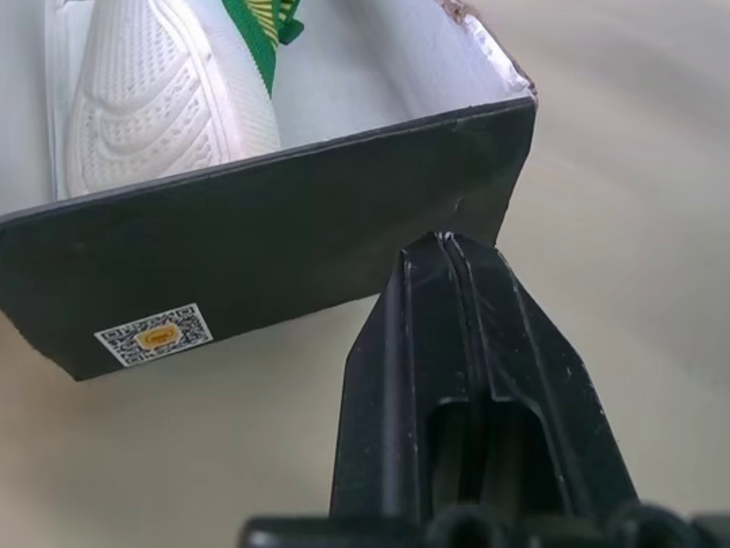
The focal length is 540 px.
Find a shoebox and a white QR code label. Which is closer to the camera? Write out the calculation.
Shoebox: at (404, 107), depth ≈ 20.4 cm
White QR code label: at (176, 330), depth ≈ 13.9 cm
Comparison: 13.9 < 20.4
Closer: white QR code label
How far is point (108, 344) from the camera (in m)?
0.132
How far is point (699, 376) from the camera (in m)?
0.162
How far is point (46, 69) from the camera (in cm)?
19.4
